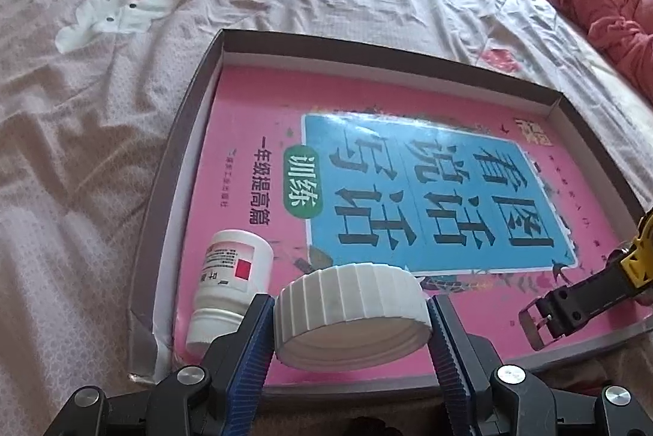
Give the pixel coordinates of a pinkish sheet. Format: JSON
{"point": [61, 168]}

Locate a shallow tray and estimate the distance from the camera (m). Format: JSON
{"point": [391, 66], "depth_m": 0.264}

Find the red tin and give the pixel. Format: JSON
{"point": null}

Find the small pill bottle. Give the pixel, then the depth in m. Format: JSON
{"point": [229, 282], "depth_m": 0.121}

